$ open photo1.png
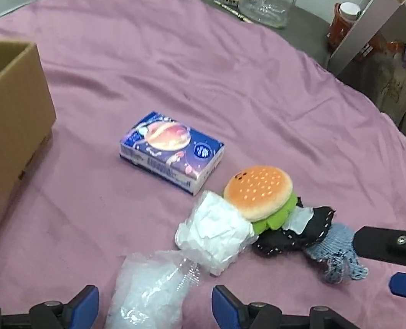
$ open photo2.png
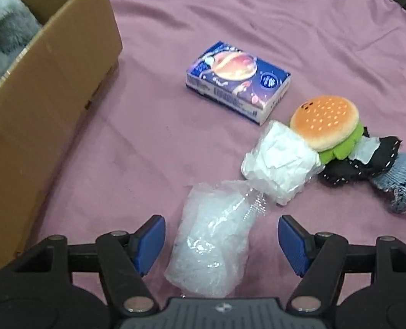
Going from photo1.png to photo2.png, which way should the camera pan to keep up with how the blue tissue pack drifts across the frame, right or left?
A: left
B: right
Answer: B
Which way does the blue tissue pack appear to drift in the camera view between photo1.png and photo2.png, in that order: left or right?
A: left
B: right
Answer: B
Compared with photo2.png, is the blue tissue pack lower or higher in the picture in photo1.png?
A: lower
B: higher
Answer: A
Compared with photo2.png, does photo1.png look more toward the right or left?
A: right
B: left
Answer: A
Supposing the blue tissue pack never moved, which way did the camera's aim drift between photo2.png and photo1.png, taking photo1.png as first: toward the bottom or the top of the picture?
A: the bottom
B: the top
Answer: A
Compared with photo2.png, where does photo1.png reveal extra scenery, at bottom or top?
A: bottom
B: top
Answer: B
